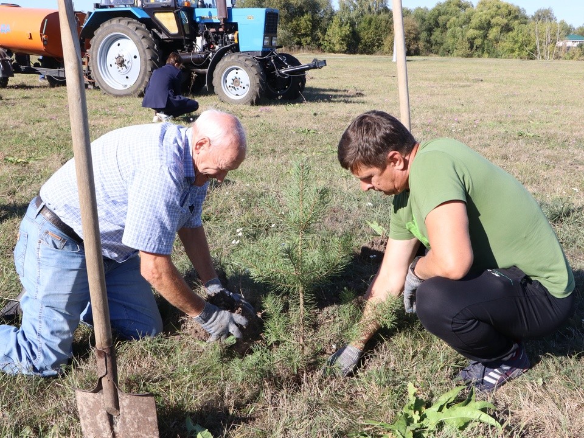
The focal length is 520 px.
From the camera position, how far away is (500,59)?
3588 cm

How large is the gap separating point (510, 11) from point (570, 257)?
64.4 meters

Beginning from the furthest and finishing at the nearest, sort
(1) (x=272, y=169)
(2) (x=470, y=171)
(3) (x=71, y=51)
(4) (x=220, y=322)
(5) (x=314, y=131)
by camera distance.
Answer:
(5) (x=314, y=131) → (1) (x=272, y=169) → (4) (x=220, y=322) → (2) (x=470, y=171) → (3) (x=71, y=51)

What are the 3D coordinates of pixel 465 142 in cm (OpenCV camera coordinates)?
(241, -107, 720)

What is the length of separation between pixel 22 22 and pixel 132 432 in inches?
525

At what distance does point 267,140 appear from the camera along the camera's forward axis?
6875mm

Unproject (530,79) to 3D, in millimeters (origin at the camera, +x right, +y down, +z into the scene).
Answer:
(8556, -5015, 18641)

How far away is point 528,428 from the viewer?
85.0 inches

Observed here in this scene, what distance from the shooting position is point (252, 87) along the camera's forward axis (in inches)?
384

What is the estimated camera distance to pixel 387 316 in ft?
7.81

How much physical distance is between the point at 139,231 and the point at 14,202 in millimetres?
2894

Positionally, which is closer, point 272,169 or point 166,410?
point 166,410

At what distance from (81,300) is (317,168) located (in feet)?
10.9

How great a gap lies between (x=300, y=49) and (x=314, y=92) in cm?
2977

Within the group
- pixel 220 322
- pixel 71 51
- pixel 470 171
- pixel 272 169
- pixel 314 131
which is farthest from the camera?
pixel 314 131

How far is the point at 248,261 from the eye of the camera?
7.82ft

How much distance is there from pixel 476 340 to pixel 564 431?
0.48 m

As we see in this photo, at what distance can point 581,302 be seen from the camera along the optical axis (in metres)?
3.02

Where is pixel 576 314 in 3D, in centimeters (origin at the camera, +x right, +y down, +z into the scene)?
(160, 54, 292)

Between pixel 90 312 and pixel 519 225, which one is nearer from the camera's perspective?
pixel 519 225

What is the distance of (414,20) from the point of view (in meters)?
53.2

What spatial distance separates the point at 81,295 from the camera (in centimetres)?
260

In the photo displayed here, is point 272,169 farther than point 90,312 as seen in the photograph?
Yes
